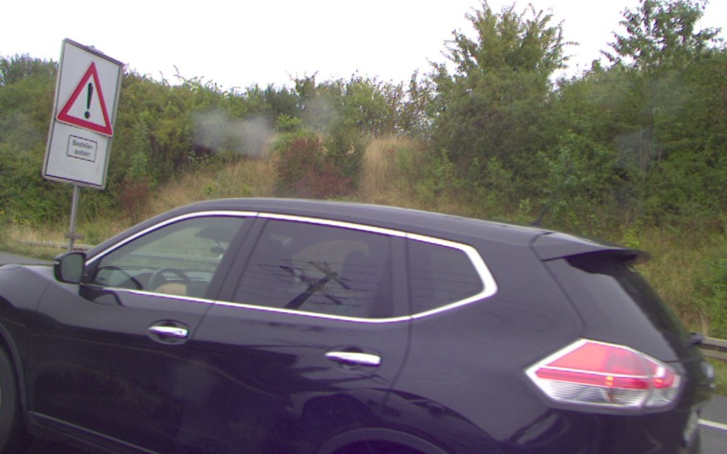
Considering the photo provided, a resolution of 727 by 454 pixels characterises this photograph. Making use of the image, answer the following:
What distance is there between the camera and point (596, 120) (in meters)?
19.8

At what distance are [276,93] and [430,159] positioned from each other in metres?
11.2

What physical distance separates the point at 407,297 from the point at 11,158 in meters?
28.1

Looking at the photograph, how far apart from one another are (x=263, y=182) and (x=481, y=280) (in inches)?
922

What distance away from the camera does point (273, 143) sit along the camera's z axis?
26.8 metres

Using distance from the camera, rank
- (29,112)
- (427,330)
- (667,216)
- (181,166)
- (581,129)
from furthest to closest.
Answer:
(29,112), (181,166), (581,129), (667,216), (427,330)

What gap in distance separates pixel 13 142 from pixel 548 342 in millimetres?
30416

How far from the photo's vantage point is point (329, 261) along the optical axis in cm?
342

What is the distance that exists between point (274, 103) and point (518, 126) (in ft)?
47.8

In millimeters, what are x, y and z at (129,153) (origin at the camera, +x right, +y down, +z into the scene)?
(-9152, -2775, 27479)

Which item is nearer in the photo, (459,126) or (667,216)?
(667,216)

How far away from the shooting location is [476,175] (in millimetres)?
21796

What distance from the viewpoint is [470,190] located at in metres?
22.0

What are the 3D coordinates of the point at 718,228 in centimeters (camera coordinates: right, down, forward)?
(913, 5, 1787)

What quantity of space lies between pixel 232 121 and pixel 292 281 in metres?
26.5

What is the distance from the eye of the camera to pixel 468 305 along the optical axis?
2.60 meters

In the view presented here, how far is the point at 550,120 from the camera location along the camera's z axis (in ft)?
69.6

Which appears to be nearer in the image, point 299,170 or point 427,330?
point 427,330

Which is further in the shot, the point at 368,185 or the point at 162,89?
the point at 162,89

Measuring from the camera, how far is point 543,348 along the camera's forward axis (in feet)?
8.02

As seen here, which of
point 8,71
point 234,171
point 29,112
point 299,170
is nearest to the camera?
point 299,170

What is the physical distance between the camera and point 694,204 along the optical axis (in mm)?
17915

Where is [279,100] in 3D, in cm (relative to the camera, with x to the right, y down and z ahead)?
(-387, -566, 3257)
